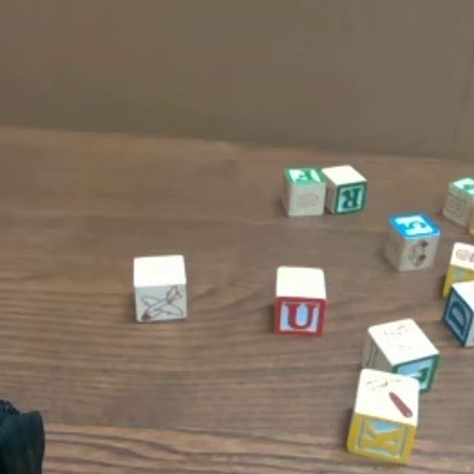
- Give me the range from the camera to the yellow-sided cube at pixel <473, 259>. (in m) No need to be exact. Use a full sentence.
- The yellow-sided cube at pixel <473, 259> sits 0.39 m from the camera.
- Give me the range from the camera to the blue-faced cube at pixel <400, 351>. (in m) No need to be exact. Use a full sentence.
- The blue-faced cube at pixel <400, 351> sits 0.31 m from the camera.
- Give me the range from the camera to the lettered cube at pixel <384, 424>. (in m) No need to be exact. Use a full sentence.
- The lettered cube at pixel <384, 424> sits 0.27 m from the camera.
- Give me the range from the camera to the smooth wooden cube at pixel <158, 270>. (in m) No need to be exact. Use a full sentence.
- The smooth wooden cube at pixel <158, 270> sits 0.35 m from the camera.
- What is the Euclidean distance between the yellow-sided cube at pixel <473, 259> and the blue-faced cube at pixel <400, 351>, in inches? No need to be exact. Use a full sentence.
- The vector from the yellow-sided cube at pixel <473, 259> to the blue-faced cube at pixel <400, 351> has a length of 4 in.
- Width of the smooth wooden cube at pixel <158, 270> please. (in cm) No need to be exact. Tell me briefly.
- The smooth wooden cube at pixel <158, 270> measures 3 cm across.
